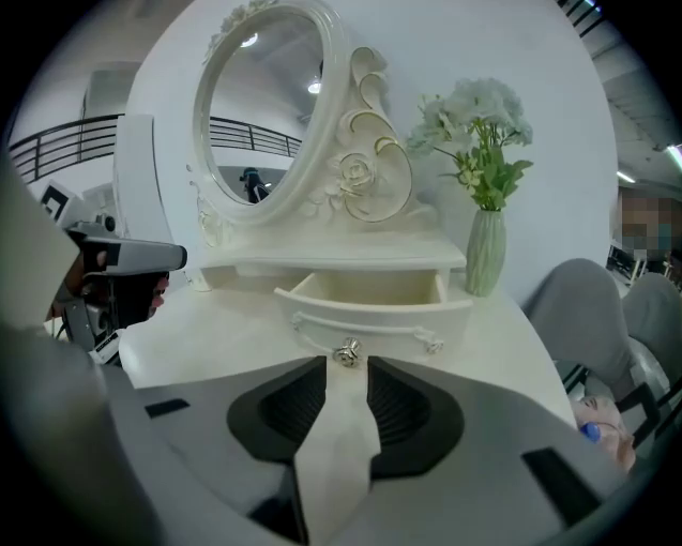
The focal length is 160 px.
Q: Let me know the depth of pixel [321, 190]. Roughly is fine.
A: 27 centimetres
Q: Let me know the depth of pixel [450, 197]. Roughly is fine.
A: 23 centimetres
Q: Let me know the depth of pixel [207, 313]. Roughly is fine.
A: 30 centimetres
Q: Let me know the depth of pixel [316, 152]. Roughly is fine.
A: 23 centimetres
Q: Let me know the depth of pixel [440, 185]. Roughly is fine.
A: 23 centimetres
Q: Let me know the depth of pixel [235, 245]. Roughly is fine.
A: 43 centimetres
